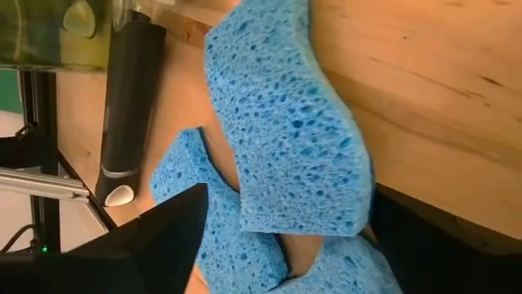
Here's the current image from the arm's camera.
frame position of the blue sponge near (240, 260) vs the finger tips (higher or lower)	Lower.
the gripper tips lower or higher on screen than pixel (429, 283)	Higher.
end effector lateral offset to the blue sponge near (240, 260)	Left by 0.9 inches.
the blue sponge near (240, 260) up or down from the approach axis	Down.
